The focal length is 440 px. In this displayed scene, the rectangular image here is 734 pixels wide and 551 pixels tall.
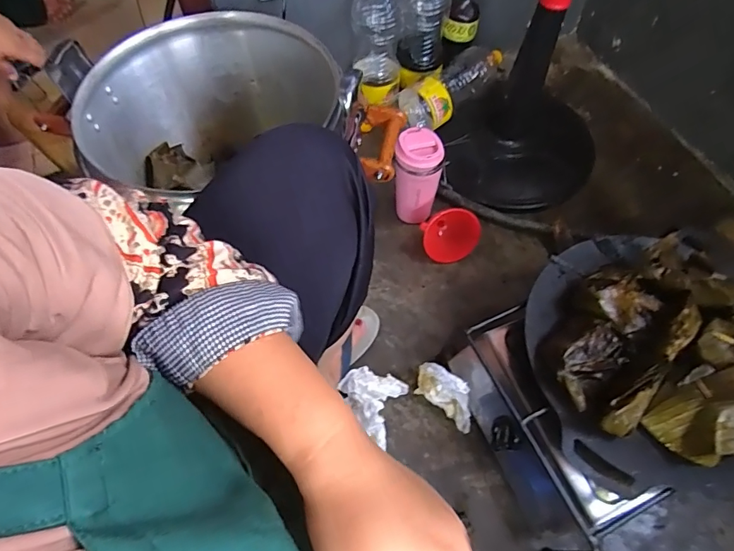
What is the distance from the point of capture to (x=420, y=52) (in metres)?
0.977

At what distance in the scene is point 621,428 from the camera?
1.740ft

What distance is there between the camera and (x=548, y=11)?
739 mm

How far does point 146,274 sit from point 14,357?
0.119 meters

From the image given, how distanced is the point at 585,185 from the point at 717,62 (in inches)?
14.79

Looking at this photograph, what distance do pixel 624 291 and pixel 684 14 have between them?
2.464ft

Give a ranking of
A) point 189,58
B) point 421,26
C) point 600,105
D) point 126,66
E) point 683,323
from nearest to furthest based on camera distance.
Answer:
point 683,323 < point 126,66 < point 189,58 < point 421,26 < point 600,105

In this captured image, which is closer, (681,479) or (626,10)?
(681,479)

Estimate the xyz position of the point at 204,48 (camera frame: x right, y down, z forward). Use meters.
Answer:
(-0.267, -0.373, 0.728)

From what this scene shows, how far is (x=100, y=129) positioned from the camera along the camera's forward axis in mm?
670

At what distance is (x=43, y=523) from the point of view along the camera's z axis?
15.1cm

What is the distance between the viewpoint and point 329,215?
39.1 centimetres

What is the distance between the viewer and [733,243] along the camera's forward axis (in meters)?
0.871

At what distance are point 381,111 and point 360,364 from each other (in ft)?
1.329

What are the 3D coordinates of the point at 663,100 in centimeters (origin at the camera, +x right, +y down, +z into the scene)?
(69.2, -40.9, 103.1)

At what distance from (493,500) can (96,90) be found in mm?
846

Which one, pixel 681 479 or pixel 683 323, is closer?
pixel 681 479

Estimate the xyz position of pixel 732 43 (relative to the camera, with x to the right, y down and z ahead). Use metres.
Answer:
(0.738, -0.468, 0.893)

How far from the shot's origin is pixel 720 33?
0.905 metres

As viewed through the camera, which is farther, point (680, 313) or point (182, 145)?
point (182, 145)

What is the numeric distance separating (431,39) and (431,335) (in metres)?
0.642

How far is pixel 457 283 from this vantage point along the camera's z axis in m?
0.839

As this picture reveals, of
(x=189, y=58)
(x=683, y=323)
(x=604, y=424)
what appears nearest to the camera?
(x=604, y=424)
